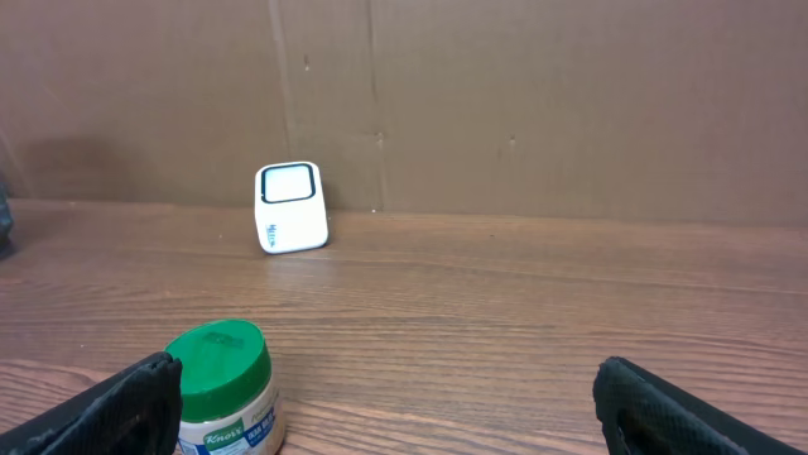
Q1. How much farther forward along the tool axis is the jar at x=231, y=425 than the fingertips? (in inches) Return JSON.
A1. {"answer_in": 3.9}

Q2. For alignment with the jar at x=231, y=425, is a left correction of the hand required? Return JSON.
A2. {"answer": true}

